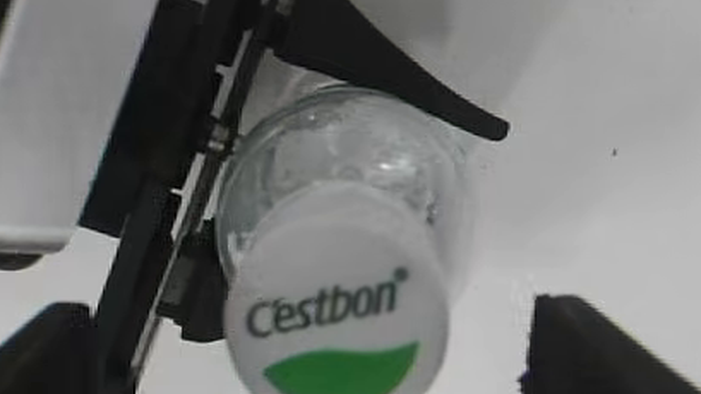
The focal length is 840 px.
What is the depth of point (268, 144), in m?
0.18
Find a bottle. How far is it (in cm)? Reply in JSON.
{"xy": [341, 225], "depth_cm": 11.5}
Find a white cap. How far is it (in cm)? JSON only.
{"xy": [338, 312], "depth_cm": 11.2}
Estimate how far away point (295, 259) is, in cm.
11.4
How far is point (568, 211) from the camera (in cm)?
28.4
